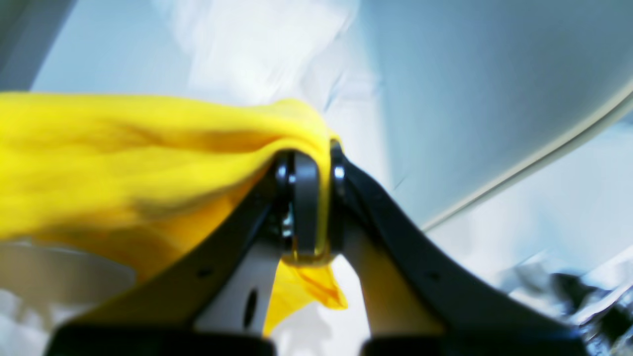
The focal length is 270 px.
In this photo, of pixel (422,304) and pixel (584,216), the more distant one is pixel (584,216).
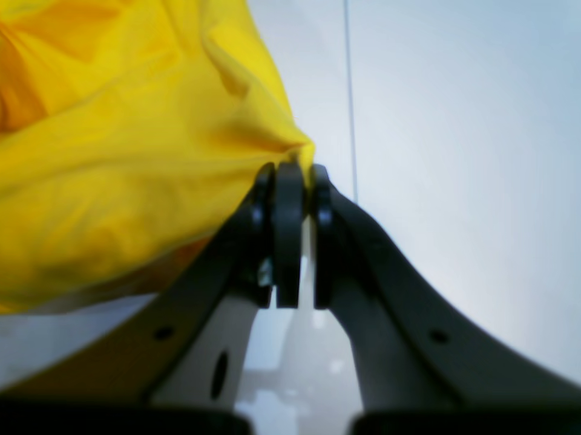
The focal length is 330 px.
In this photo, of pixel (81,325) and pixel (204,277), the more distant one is pixel (81,325).
